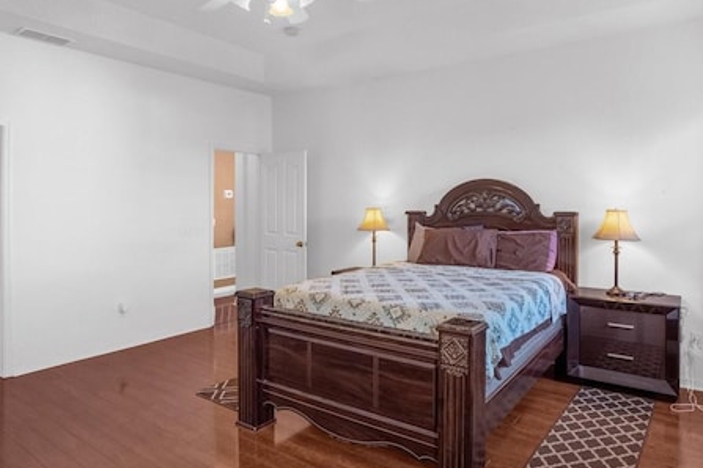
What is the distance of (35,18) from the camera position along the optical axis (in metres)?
3.51

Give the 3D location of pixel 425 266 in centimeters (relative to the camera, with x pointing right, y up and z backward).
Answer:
(65, -27, -437)

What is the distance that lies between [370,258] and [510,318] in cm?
286

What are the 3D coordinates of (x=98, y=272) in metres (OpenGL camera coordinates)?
(-2.33, -0.34, -4.62)

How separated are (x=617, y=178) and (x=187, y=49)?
4005 millimetres

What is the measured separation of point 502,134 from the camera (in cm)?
462

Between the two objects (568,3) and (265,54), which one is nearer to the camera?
(568,3)

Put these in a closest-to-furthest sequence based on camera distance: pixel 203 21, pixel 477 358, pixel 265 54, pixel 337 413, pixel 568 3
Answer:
pixel 477 358 → pixel 337 413 → pixel 568 3 → pixel 203 21 → pixel 265 54

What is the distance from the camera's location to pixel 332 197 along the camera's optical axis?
19.3ft

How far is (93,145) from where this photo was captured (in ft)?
14.8

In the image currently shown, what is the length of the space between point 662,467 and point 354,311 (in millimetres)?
1796

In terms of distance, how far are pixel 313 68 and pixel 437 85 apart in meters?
1.33

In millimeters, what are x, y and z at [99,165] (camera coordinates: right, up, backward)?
(-2330, 641, -4575)

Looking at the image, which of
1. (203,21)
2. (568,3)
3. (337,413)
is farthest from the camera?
(203,21)

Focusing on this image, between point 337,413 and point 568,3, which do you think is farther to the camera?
point 568,3

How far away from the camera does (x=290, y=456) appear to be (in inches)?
111

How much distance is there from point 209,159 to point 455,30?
2972 mm

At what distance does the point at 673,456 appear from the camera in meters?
2.80

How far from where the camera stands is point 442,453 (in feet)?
7.79

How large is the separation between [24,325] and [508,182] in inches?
171

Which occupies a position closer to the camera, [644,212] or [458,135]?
[644,212]

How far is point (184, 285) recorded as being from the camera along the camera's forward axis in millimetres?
5397

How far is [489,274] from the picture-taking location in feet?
12.8
